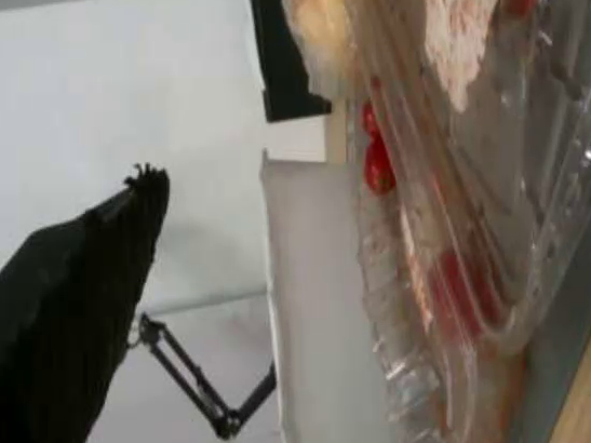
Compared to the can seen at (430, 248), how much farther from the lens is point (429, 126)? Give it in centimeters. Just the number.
no can visible
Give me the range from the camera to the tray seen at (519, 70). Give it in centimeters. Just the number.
14.4
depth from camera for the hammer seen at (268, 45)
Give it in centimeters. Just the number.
not in view
